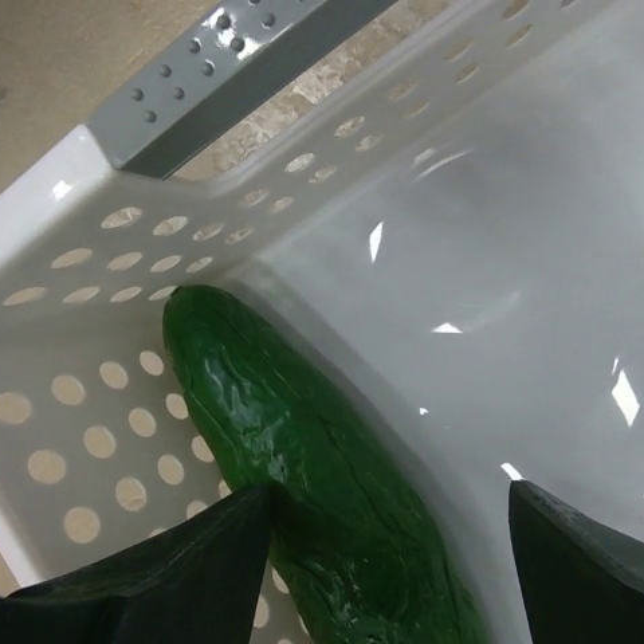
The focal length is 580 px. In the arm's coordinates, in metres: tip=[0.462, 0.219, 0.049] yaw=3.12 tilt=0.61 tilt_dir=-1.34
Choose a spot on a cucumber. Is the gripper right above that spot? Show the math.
Cucumber: at (357, 553)
Where the gripper would land: (407, 433)
Gap right in the picture ≈ -0.008 m
Gap up in the picture ≈ -0.020 m
Picture right, in the arm's axes = (cos(yaw), sin(yaw)) = (cos(3.12), sin(3.12)) = (-1.000, 0.022)
Picture up, in the arm's axes = (-sin(yaw), cos(yaw)) = (-0.022, -1.000)
Move = gap right · picture right + gap up · picture up = -0.008 · (-1.000, 0.022) + (-0.020) · (-0.022, -1.000) = (0.008, 0.020) m
Target = tip + move = (0.462, 0.219) + (0.008, 0.020) = (0.470, 0.239) m
Length of the move = √(0.008² + 0.020²) = 0.022 m
Lined up (within 0.02 m)? 0.022 ≥ 0.02, so no
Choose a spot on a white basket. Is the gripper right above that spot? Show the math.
White basket: at (607, 264)
Where the gripper would land: (407, 433)
Gap right in the picture ≈ 0.055 m
Gap up in the picture ≈ 0.051 m
Picture right, in the arm's axes = (cos(yaw), sin(yaw)) = (cos(3.12), sin(3.12)) = (-1.000, 0.022)
Picture up, in the arm's axes = (-sin(yaw), cos(yaw)) = (-0.022, -1.000)
Move = gap right · picture right + gap up · picture up = 0.055 · (-1.000, 0.022) + 0.051 · (-0.022, -1.000) = (-0.056, -0.050) m
Target = tip + move = (0.462, 0.219) + (-0.056, -0.050) = (0.406, 0.169) m
Length of the move = √((-0.056)² + (-0.050)²) = 0.075 m
Lined up (within 0.02 m)? 0.075 ≥ 0.02, so no
